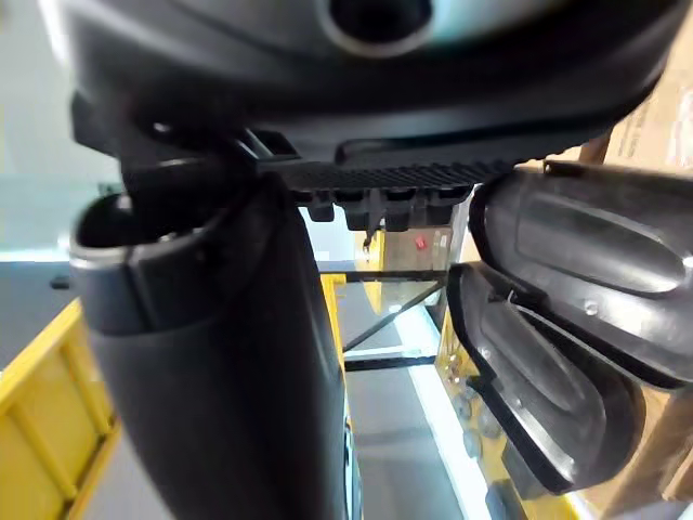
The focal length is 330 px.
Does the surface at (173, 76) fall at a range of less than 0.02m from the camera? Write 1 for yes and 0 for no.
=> 0
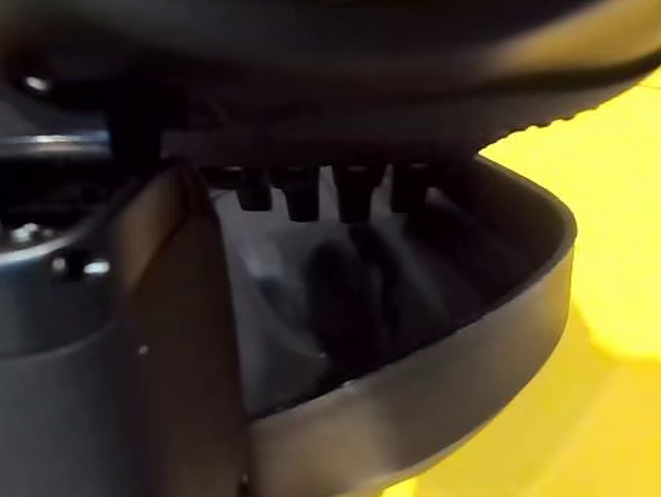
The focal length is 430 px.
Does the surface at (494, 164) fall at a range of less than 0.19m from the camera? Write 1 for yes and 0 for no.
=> 1
